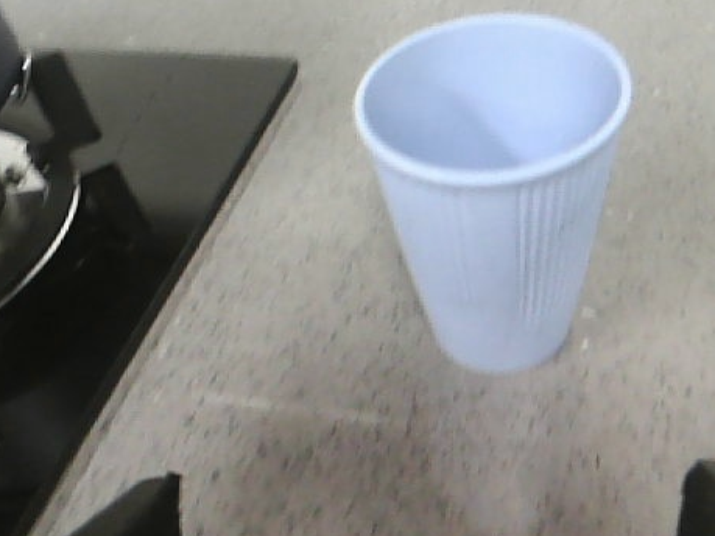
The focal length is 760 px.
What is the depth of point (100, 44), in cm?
49.3
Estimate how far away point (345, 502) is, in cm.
26.5
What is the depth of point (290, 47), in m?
0.468
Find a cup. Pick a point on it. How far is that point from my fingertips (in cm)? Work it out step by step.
Where the fingertips would meet: pixel (438, 524), depth ≈ 11.7 cm
Cup: pixel (493, 114), depth ≈ 27.2 cm
Ahead = object depth - fingertip depth = 27.2 - 11.7 = 15.5 cm
Right of the fingertips ≈ 2.0 cm
Down from the fingertips ≈ -10.4 cm
Straight-line distance = √(ahead² + right² + down²) = √(15.5² + 2.0² + (-10.4)²) = 18.8 cm
